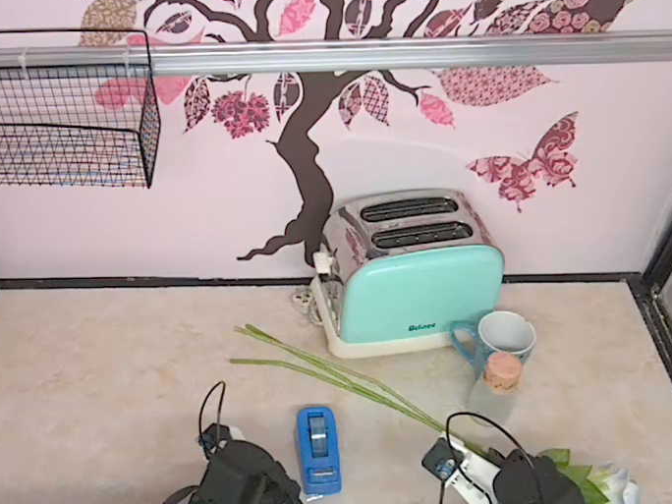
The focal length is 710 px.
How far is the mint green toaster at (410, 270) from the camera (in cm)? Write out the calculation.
Actual span ≈ 24.5 cm
Opposite edges: (410, 189), (410, 351)
Apparent span = 351 - 189 = 162 px
Distance = focal length × actual span / apparent span = 710 × 24.5 / 162 = 107.4 cm
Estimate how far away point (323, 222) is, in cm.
110.0
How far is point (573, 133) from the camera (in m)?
1.090
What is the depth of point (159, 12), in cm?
91.3
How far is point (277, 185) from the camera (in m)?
1.134
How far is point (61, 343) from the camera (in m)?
1.161
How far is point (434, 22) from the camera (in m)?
0.940
